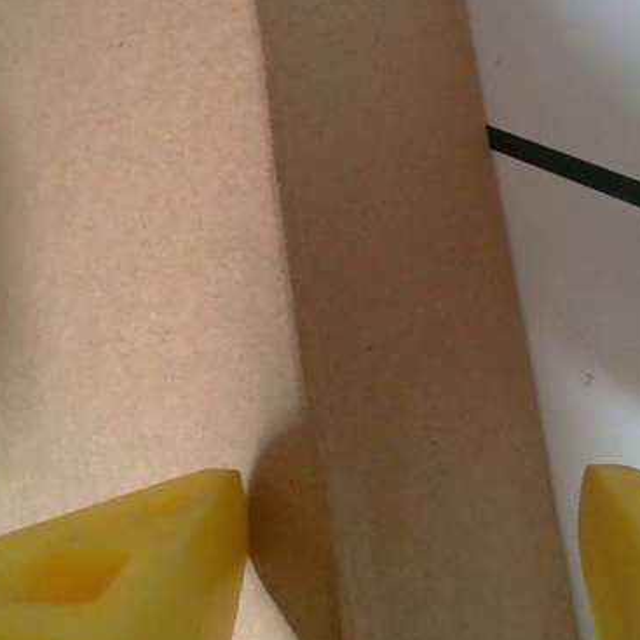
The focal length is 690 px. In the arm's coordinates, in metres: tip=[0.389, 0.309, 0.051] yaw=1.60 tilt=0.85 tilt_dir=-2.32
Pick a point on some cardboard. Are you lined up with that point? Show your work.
Cardboard: pixel (211, 243)
Going straight down, the gripper lands at: (414, 503)
Gap right in the image ≈ -0.025 m
Gap up in the image ≈ 0.036 m
Image right, in the arm's axes = (cos(yaw), sin(yaw)) = (cos(1.60), sin(1.60)) = (-0.029, 1.000)
Image up, in the arm's axes = (-sin(yaw), cos(yaw)) = (-1.000, -0.029)
Move = gap right × image right + gap up × image up = -0.025 × (-0.029, 1.000) + 0.036 × (-1.000, -0.029) = (-0.035, -0.026) m
Target = tip + move = (0.389, 0.309) + (-0.035, -0.026) = (0.354, 0.283) m
Distance to move = √((-0.035)² + (-0.026)²) = 0.044 m
Lined up (within 0.02 m)? 0.044 ≥ 0.02, so no
